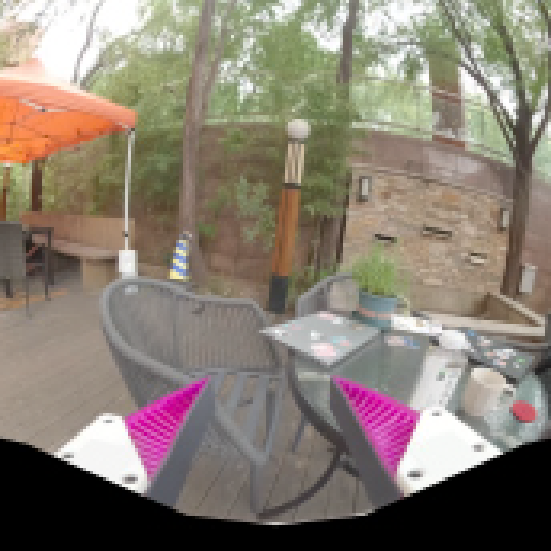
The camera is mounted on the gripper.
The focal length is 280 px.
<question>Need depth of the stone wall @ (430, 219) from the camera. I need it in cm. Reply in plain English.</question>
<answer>In this image, the depth of the stone wall @ (430, 219) is roughly 328.9cm.</answer>
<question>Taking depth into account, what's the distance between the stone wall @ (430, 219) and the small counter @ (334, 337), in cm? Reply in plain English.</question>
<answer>As the crow flies, the stone wall @ (430, 219) to the small counter @ (334, 337) is 332.7cm.</answer>
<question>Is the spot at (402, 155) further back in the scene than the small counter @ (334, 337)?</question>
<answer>yes</answer>
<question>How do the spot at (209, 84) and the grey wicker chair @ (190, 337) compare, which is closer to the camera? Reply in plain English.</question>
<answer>Of the spot at (209, 84) and the grey wicker chair @ (190, 337), the lower depth value goes to the grey wicker chair @ (190, 337).</answer>
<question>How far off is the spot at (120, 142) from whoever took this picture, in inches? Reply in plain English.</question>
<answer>The range from the camera to the spot at (120, 142) is 115.4in.</answer>
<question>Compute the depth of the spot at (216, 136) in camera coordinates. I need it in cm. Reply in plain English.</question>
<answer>The spot at (216, 136) appears at a camera distance of 317.7cm.</answer>
